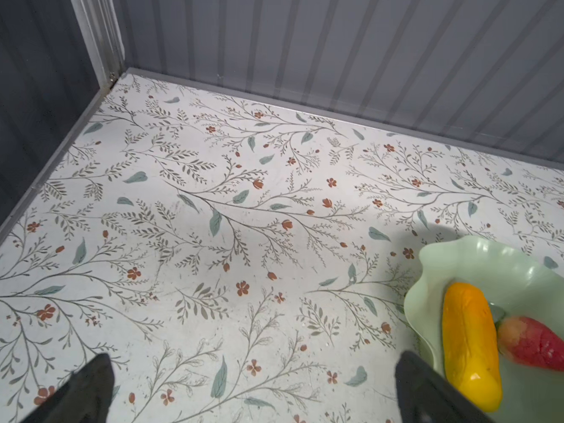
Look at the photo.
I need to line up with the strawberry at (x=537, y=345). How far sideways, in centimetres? 29.5 right
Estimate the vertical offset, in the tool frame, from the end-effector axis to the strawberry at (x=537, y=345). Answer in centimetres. 16.5 down
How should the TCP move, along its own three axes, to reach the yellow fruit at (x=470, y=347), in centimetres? 22.1 right, 16.2 down, 13.3 forward
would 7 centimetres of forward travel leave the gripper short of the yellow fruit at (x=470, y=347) yes
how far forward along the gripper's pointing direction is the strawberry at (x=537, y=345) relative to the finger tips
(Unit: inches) 5.4
